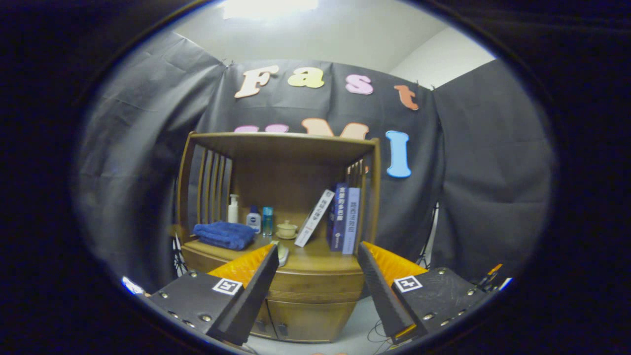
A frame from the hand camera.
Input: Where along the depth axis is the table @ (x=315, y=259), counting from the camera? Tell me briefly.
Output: 44.0 cm, roughly.
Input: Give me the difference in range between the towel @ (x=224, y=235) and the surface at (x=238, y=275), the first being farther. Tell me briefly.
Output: About 32.8 cm further away.
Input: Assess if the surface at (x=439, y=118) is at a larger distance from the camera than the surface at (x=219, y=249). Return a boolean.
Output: true
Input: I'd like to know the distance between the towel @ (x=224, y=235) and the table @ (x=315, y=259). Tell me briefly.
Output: Close to 29.1 cm.
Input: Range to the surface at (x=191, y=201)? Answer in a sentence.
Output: I'd say 69.7 cm.
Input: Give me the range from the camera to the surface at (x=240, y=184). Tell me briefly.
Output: Around 70.6 cm.
